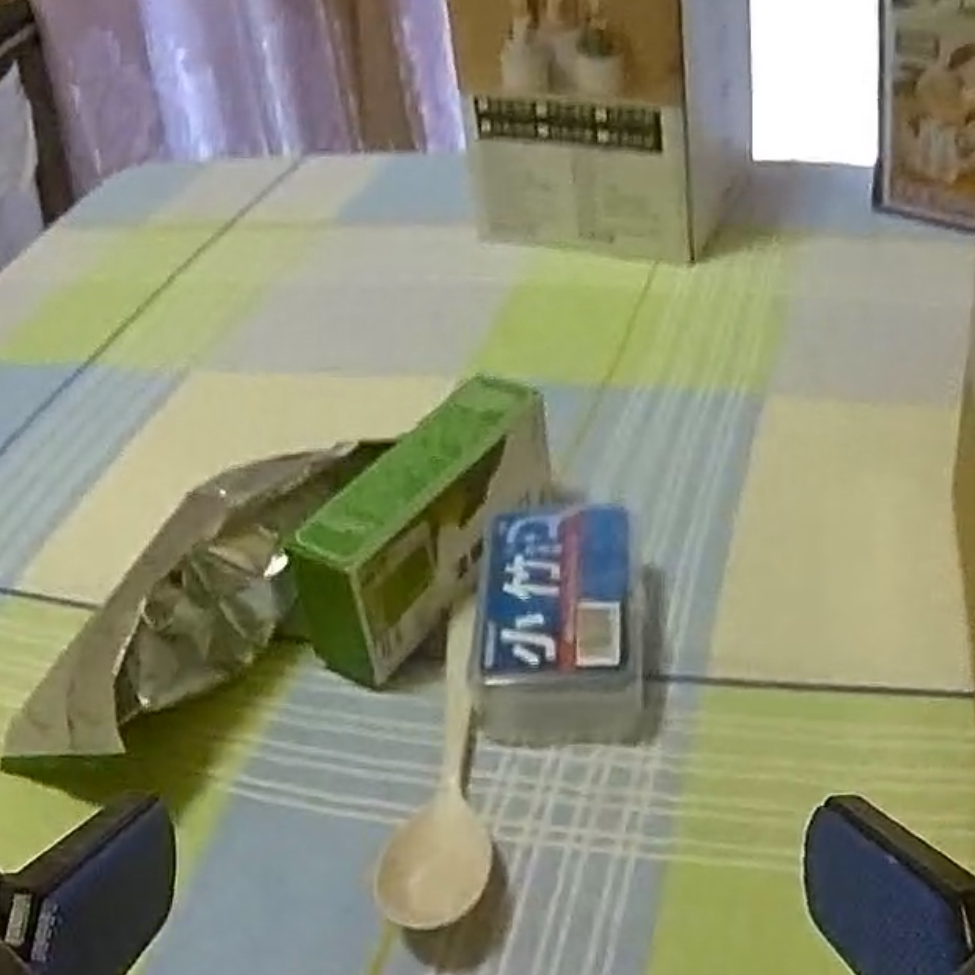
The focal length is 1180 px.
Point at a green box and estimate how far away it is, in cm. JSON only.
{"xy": [384, 560], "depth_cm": 39.3}
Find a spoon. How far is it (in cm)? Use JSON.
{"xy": [436, 866], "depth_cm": 34.3}
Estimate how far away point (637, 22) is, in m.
0.547
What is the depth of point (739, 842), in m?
0.344
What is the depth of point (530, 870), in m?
0.346
